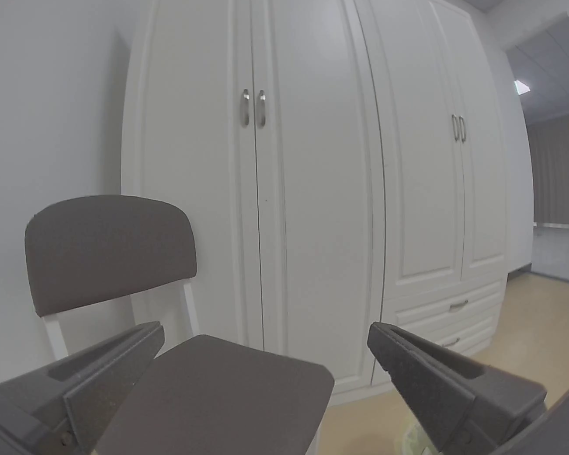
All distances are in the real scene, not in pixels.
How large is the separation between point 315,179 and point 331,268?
0.268 metres

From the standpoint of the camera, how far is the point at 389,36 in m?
0.650

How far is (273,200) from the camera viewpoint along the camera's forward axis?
629mm

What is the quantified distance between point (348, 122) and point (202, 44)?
0.518 meters

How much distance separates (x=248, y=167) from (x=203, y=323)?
47.7 cm

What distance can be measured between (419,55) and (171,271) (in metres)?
1.132

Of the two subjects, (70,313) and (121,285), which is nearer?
(121,285)

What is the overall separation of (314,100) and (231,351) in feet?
2.349

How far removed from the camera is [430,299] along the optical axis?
0.766 m

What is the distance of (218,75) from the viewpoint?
566mm

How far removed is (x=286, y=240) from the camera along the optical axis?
646 mm

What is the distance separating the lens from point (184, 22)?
1.722ft

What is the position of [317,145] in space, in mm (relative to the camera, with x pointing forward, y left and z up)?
(637, -97, 239)

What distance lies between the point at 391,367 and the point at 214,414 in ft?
1.197

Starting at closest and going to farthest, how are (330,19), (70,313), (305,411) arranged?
(305,411) < (70,313) < (330,19)

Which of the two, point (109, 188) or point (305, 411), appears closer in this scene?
point (305, 411)

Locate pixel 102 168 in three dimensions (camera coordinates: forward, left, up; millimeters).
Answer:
(707, 712, 224)

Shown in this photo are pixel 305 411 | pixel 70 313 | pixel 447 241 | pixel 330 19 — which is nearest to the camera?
pixel 305 411

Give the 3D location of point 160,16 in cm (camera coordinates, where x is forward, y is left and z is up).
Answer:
(50.5, 40.4, 70.7)

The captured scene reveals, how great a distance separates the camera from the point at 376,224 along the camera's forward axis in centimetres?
69.3

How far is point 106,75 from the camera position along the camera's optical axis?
0.655 m

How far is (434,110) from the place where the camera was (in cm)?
70.6

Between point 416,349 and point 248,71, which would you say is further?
point 248,71
